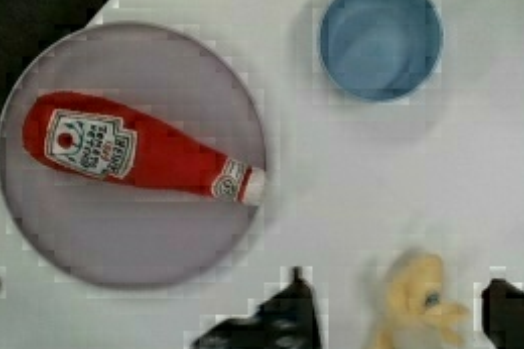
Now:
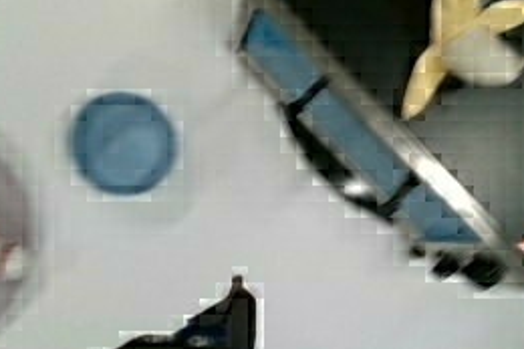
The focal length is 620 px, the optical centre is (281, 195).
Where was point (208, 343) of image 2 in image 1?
on the gripper
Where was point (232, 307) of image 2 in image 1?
on the gripper
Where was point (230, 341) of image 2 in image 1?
on the gripper
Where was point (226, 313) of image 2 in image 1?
on the gripper
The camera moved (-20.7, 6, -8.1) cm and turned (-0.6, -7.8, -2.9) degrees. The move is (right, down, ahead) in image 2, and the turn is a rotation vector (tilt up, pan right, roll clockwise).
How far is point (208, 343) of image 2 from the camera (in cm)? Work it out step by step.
Same point in image 1: it moves with the camera, so can't triangulate
Depth: about 12.1 cm
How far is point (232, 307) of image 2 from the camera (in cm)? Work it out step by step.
Same point in image 1: it moves with the camera, so can't triangulate
Depth: about 13.8 cm
